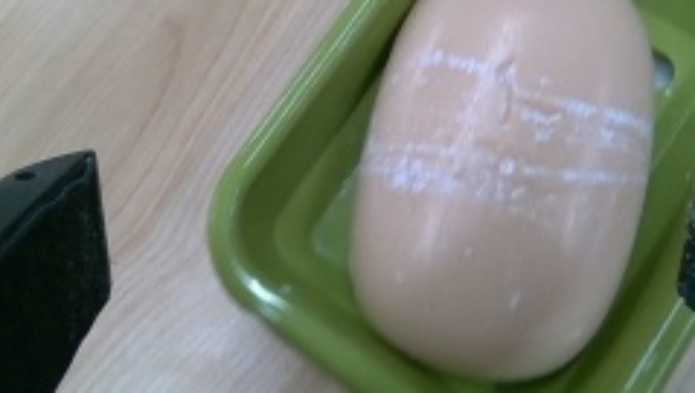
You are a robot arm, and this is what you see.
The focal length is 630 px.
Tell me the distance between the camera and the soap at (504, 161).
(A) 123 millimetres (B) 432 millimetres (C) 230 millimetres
(A) 123 millimetres

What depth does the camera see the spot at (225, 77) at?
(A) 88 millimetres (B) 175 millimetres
(B) 175 millimetres

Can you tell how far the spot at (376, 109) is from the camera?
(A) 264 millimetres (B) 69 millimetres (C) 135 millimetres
(C) 135 millimetres

